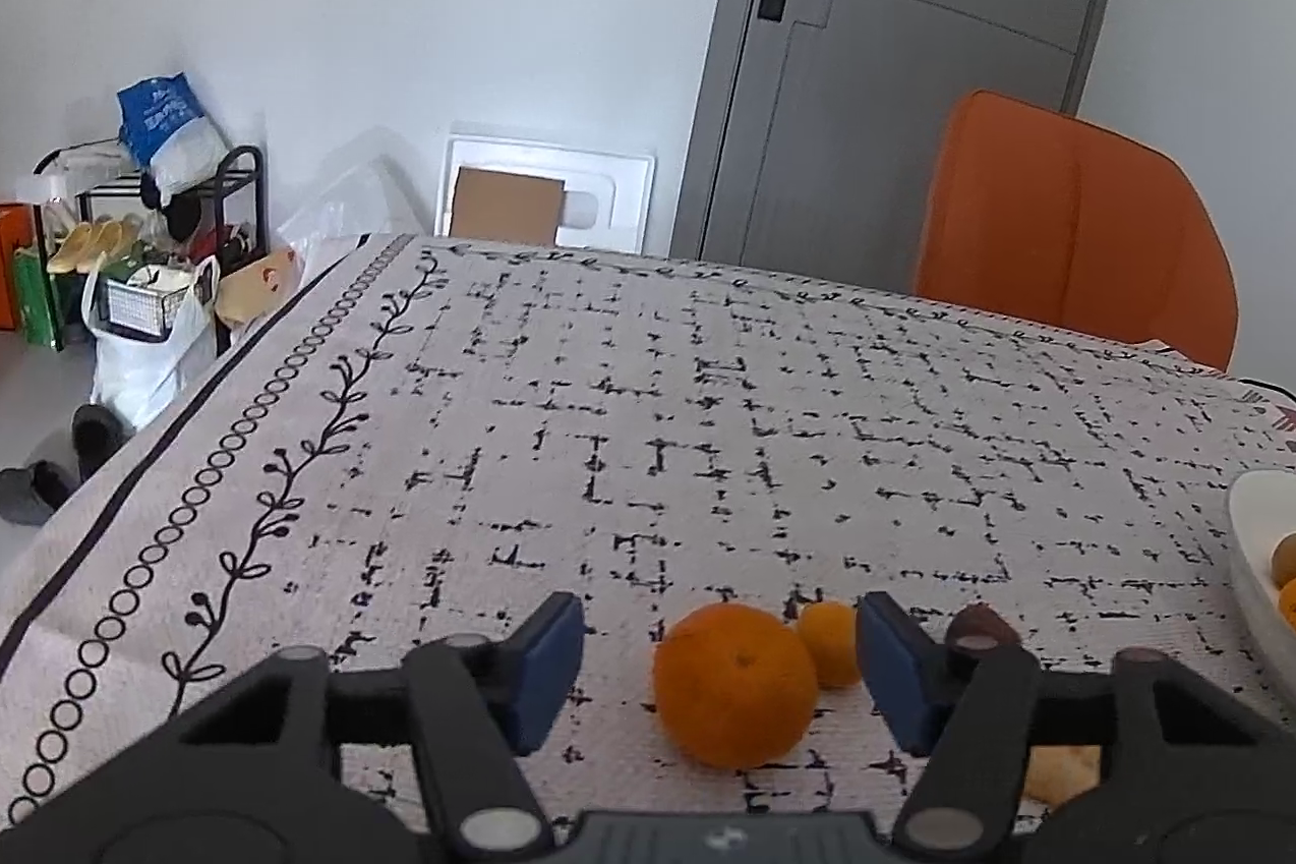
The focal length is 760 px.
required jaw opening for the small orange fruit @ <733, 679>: 4.1 cm
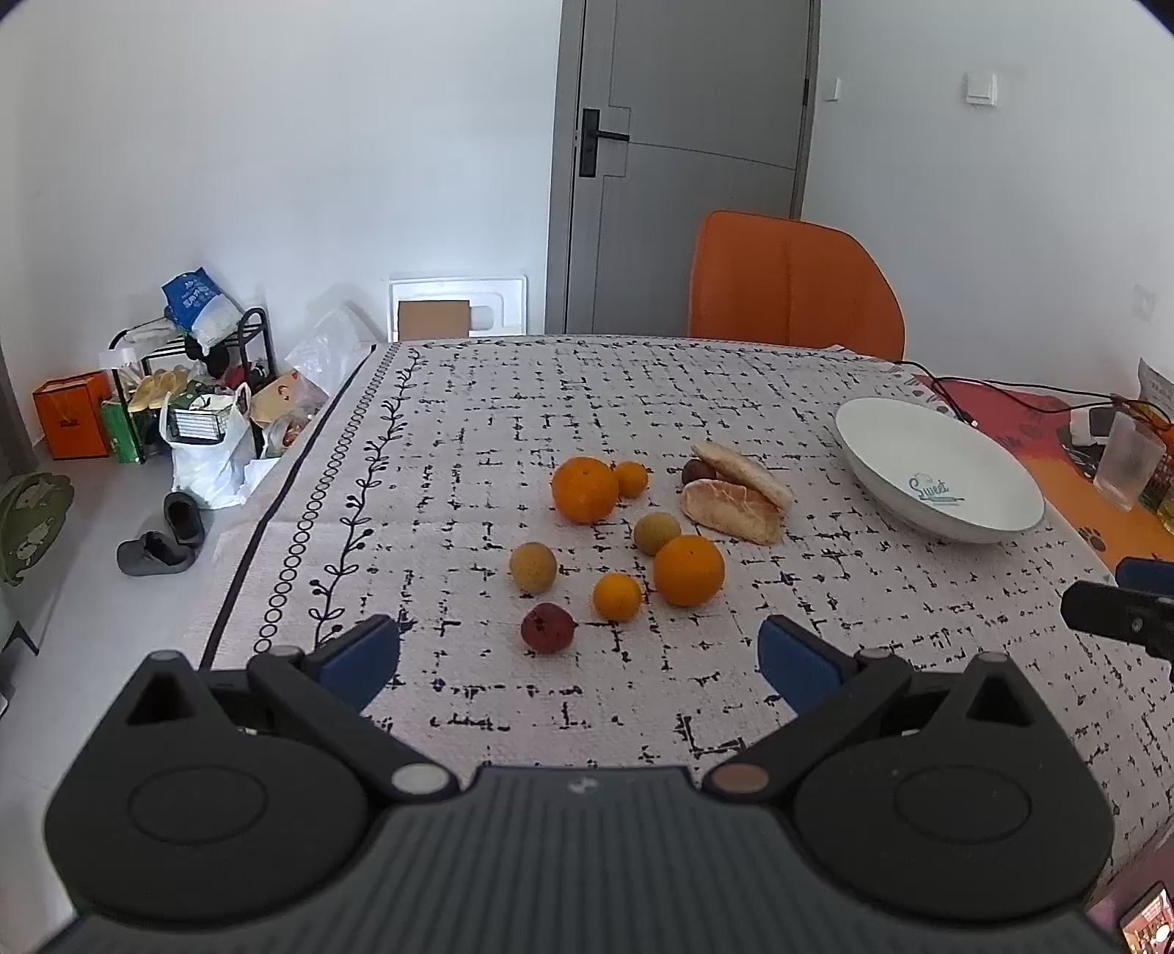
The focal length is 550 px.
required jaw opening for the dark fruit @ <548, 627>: 2.4 cm
